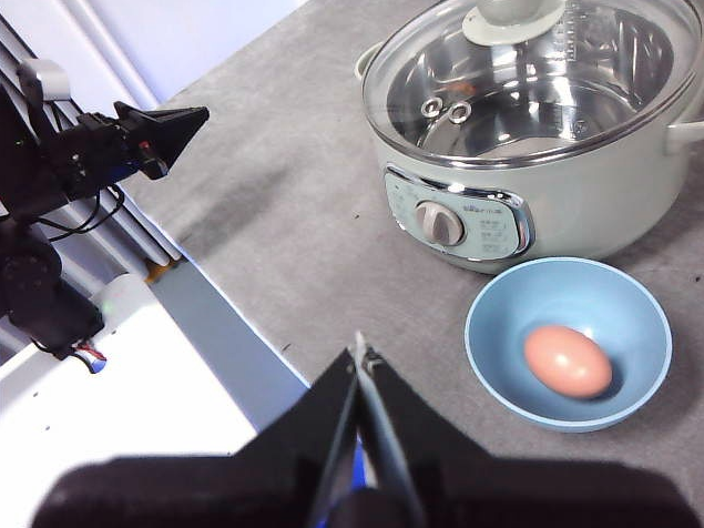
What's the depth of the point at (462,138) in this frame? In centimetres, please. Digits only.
46.7
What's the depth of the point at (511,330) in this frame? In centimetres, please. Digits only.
36.9
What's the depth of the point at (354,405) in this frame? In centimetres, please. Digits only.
11.1
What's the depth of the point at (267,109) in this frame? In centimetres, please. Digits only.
71.0
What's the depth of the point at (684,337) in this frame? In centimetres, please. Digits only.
34.4
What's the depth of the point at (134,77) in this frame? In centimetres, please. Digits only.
137.8
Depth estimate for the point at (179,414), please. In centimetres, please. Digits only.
44.4
